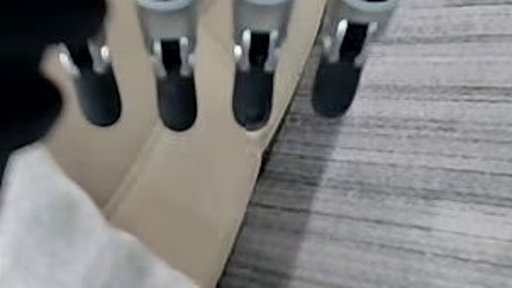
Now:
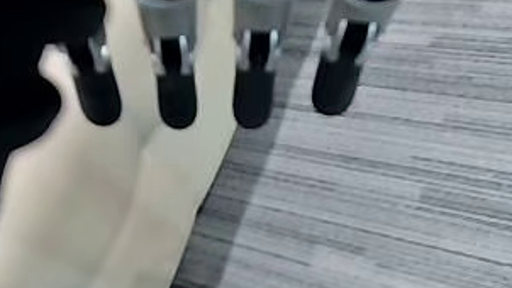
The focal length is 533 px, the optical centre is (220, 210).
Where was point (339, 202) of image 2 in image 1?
[467, 143]
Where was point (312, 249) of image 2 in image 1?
[435, 207]
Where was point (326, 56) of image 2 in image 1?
on the gripper
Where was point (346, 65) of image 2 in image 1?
on the gripper
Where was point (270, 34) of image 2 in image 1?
on the gripper
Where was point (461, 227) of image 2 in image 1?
out of view
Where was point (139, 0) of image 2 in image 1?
on the gripper
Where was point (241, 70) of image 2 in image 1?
on the gripper
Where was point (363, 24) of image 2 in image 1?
on the gripper
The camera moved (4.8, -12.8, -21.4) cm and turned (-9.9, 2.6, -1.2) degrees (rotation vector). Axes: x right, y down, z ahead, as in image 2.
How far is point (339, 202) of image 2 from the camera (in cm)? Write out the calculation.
In image 1: (467, 143)
Lens distortion: small
Without the rotation = (467, 143) rotated by (9.9, -2.6, 1.2) degrees = (449, 54)
Disparity in y = 54 - 202 = -148 px
Pixels from centre = 54 - 210 = -156 px
Depth = (focal length × move down - pixels from centre × move ahead) / disparity = (533 × (-12.8) - (-156) × (-21.4)) / (-148) = (-6822.4 - 3338.4) / (-148) = -10160.8 / (-148) = 68.7 cm
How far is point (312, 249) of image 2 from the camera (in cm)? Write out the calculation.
In image 1: (435, 207)
Lens distortion: small
Without the rotation = (435, 207) rotated by (9.9, -2.6, 1.2) degrees = (411, 119)
Disparity in y = 119 - 249 = -130 px
Pixels from centre = 119 - 210 = -91 px
Depth = (focal length × move down - pixels from centre × move ahead) / disparity = (533 × (-12.8) - (-91) × (-21.4)) / (-130) = (-6822.4 - 1947.4) / (-130) = -8769.8 / (-130) = 67.5 cm
